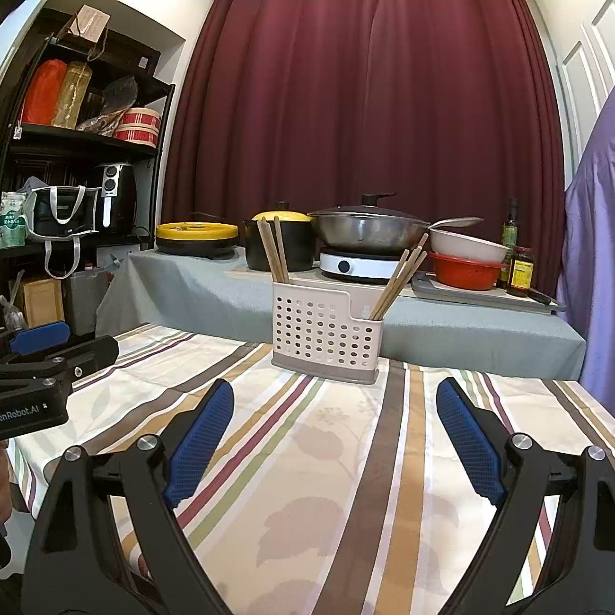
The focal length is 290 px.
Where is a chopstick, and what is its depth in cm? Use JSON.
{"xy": [281, 248], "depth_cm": 44.4}
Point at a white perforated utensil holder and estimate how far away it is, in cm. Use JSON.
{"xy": [323, 334], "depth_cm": 46.0}
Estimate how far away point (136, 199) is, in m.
1.047
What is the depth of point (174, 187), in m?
1.158
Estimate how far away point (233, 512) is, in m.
0.193
